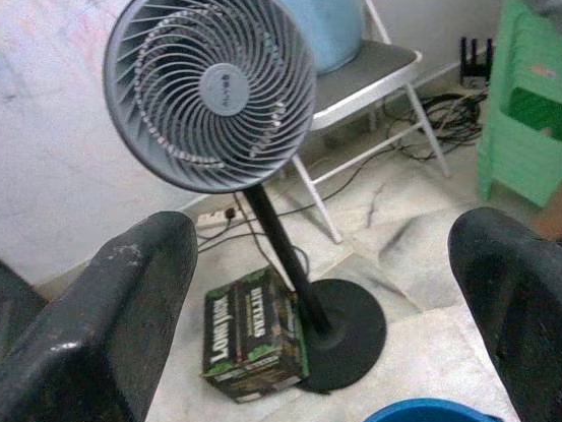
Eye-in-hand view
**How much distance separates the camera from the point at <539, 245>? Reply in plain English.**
7.2 cm or so.

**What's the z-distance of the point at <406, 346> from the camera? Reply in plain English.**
Its depth is about 89.1 cm.

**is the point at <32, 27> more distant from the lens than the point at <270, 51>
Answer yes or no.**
yes

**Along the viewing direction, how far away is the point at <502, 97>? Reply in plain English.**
I'd say 89.4 cm.

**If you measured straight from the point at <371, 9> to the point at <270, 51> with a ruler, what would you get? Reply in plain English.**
Roughly 75.7 cm.

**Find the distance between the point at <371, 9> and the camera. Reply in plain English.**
The depth is 112.9 cm.

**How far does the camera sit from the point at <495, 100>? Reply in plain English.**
91.5 cm from the camera.

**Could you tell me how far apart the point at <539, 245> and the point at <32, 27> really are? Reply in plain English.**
The distance is about 122.6 cm.

